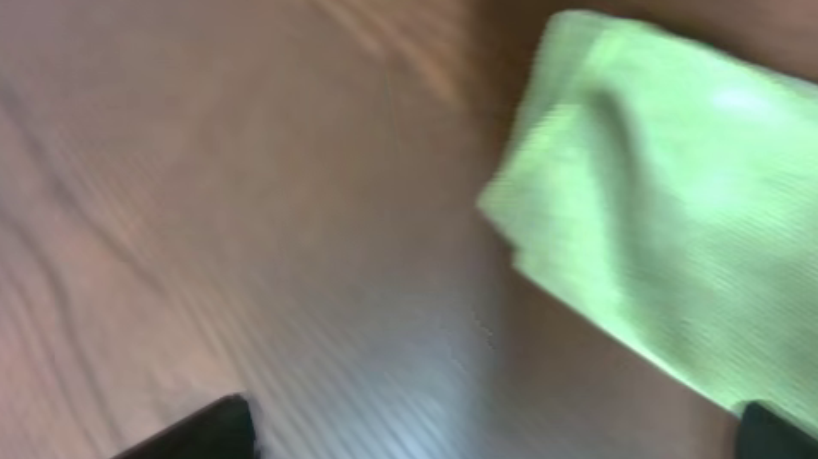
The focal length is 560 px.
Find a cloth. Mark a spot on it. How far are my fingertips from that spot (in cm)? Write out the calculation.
Where the fingertips would meet: at (487, 443), depth ≈ 9.5 cm
Cloth: at (774, 226), depth ≈ 18.9 cm
Forward = object depth - fingertip depth = 18.9 - 9.5 = 9.4 cm
Right of the fingertips ≈ 9.7 cm
Down from the fingertips ≈ -3.9 cm
Straight-line distance = √(forward² + right² + down²) = √(9.4² + 9.7² + (-3.9)²) = 14.1 cm
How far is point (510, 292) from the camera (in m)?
0.243
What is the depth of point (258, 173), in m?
0.310
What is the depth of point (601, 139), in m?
0.204
